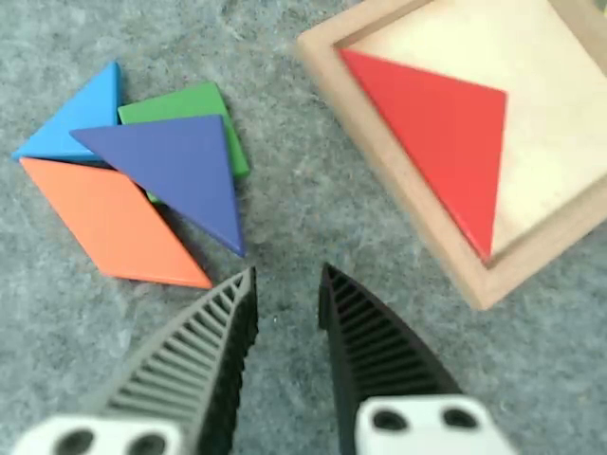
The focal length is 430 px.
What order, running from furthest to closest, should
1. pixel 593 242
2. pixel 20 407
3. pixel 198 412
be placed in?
1. pixel 593 242
2. pixel 20 407
3. pixel 198 412

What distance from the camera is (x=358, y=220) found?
0.15 metres

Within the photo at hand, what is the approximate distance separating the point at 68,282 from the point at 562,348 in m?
0.16

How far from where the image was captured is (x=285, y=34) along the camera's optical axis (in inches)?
6.24

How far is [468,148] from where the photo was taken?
0.15 metres

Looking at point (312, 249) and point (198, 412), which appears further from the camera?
point (312, 249)

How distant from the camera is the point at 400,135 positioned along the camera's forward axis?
0.15 metres

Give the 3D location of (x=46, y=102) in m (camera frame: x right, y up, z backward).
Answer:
(-0.087, 0.043, -0.146)

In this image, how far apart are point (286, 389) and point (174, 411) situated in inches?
2.33

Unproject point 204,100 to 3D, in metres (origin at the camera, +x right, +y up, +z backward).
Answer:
(-0.033, 0.044, -0.144)

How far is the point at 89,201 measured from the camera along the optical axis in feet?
0.44

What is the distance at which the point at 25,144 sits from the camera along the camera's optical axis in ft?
0.44

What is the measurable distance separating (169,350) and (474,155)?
0.12 meters

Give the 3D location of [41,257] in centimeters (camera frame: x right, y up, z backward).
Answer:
(-8.3, -0.9, -13.6)

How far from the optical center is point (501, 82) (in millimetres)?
162

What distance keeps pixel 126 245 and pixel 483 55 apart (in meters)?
0.14

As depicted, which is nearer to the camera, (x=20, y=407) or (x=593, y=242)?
(x=20, y=407)

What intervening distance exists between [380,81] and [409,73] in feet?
0.04

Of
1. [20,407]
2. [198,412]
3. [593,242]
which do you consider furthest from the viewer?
[593,242]

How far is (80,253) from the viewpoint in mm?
137

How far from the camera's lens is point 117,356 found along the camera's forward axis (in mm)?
132

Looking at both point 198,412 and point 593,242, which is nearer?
point 198,412

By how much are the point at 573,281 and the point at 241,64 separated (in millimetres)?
139
